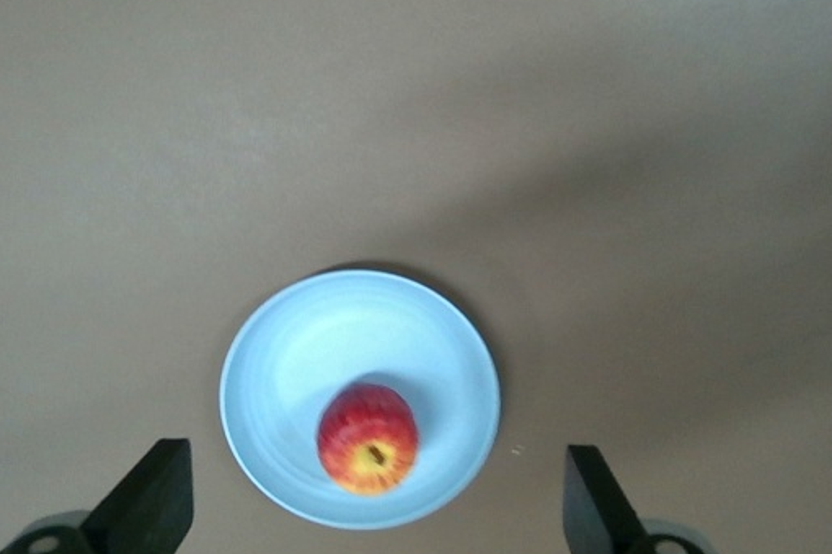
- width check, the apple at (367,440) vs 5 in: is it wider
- No
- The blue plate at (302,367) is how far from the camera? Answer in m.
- 0.47 m from the camera.
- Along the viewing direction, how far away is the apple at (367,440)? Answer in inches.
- Looks like 16 in.
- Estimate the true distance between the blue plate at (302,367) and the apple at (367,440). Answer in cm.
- Roughly 8 cm in a straight line.
